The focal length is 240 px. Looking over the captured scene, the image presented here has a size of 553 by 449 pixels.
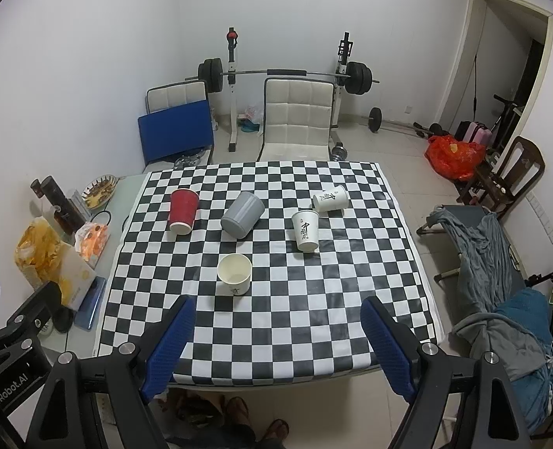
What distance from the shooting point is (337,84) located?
78.48 inches

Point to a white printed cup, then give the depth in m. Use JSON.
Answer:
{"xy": [305, 229], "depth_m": 0.604}

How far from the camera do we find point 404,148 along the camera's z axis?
2.34 m

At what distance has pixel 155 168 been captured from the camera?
1327 mm

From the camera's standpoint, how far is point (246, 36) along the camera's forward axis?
69.93 inches

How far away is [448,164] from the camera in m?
1.93

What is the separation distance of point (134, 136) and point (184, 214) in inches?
37.27

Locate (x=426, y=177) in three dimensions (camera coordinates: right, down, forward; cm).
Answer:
(149.7, -48.4, 204.7)

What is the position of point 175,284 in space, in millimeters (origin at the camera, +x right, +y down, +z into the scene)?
(-258, 151, 562)

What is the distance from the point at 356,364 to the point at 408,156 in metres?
2.42

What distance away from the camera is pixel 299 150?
143.8 centimetres

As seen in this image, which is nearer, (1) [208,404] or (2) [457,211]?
(1) [208,404]

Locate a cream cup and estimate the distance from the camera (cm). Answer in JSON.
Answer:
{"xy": [233, 274], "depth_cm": 50.1}

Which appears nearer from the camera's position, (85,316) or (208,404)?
(85,316)

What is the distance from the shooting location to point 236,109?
2.35 meters

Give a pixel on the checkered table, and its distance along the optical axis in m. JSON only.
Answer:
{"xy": [318, 320], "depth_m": 0.518}

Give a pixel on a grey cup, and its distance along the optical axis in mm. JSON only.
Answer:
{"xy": [242, 215], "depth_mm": 612}

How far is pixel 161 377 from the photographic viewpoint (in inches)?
2.87

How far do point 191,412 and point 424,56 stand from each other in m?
3.61

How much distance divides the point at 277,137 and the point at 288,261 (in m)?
1.05

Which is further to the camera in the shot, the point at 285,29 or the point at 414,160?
the point at 414,160

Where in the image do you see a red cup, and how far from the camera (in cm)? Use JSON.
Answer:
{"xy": [182, 212], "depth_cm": 62.7}
